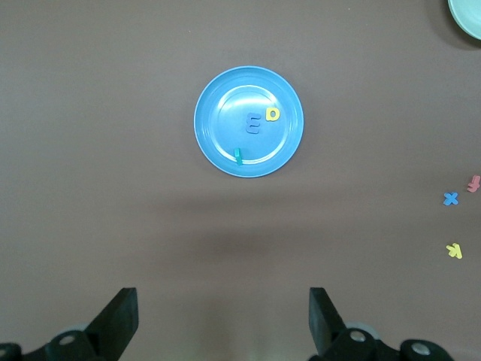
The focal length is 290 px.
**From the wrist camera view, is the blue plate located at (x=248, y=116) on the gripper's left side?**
no

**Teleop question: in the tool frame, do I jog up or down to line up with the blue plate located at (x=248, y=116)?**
up

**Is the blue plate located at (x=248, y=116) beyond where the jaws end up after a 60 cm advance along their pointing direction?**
no

